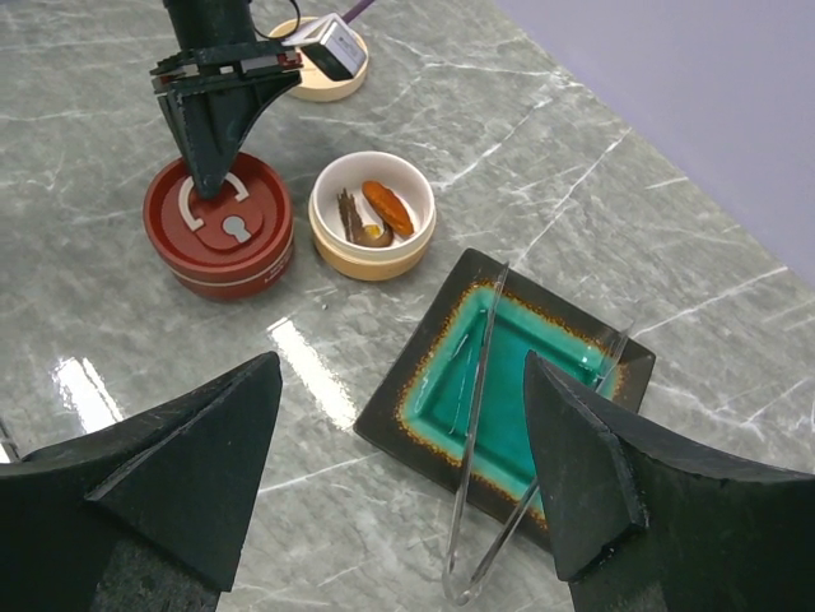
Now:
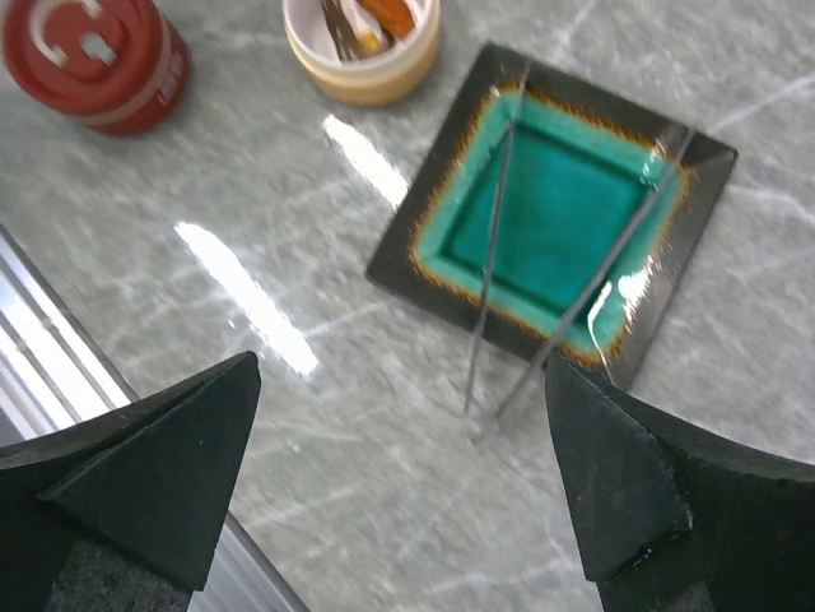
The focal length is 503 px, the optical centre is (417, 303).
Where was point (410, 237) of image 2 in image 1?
[398, 398]
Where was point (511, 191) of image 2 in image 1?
[483, 367]
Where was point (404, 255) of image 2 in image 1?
[391, 413]
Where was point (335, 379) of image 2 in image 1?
[307, 535]
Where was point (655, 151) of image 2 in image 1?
[595, 347]
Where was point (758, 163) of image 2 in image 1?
[666, 366]
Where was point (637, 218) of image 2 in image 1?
hidden
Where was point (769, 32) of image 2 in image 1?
[663, 274]
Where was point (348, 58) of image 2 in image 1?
[354, 240]
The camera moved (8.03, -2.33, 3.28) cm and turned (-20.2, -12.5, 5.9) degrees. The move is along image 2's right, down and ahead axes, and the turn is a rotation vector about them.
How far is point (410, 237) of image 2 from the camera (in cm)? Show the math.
In image 1: (398, 398)
Lens distortion: small
With the camera's turn undone = (398, 398) rotated by (20.2, 12.5, -5.9) degrees = (510, 214)
Parallax in x = 510 − 410 = 100 px
Pixels from centre = 510 − 417 = 93 px
Depth = (focal length × move right − pixels from centre × move ahead) / parallax = (503 × 8.03 − 93 × 3.28) / 100 = (4039.09 − 305.04) / 100 = 3734.05 / 100 = 37.3 cm
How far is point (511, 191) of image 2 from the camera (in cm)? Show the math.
In image 1: (483, 367)
Lens distortion: small
With the camera's turn undone = (483, 367) rotated by (20.2, 12.5, -5.9) degrees = (601, 172)
Parallax in x = 601 − 511 = 90 px
Pixels from centre = 601 − 417 = 184 px
Depth = (focal length × move right − pixels from centre × move ahead) / parallax = (503 × 8.03 − 184 × 3.28) / 90 = (4039.09 − 603.52) / 90 = 3435.57 / 90 = 38.2 cm
